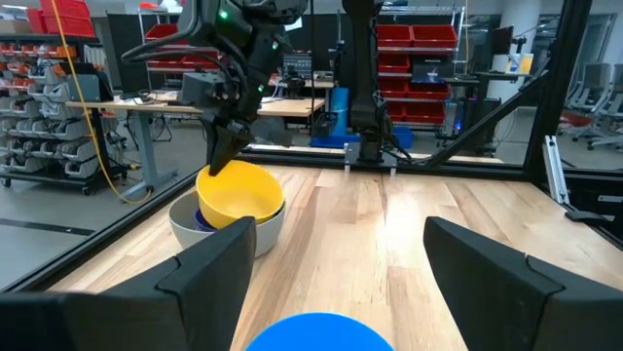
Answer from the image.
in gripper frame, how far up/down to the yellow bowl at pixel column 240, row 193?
0.129 meters down
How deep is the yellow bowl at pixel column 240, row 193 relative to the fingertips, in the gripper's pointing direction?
0.343 meters
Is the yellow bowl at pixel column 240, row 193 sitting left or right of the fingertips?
left
